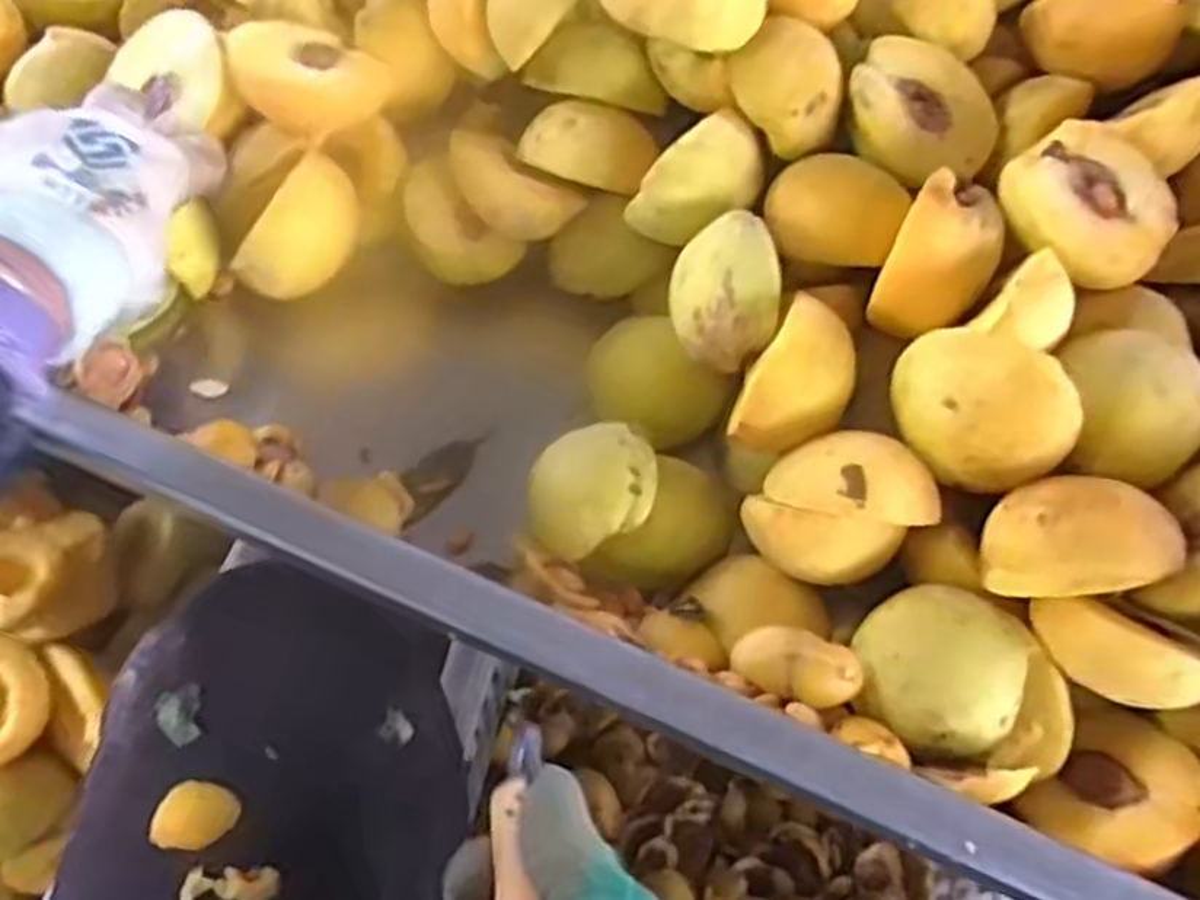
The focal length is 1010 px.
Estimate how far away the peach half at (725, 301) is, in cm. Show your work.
Edge pixels: (729, 210), (729, 373)
Physical span ≈ 6.8 cm
Apparent span = 373 - 210 = 163 px
Depth = focal length × physical span / apparent span = 1010 × 6.8 / 163 = 42.1 cm
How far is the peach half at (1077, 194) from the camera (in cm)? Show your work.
Edge pixels: (1027, 149), (1149, 271)
Physical span ≈ 7.1 cm
Apparent span = √((1149 - 1027)² + (271 - 149)²) = 173 px
Depth = focal length × physical span / apparent span = 1010 × 7.1 / 173 = 41.5 cm
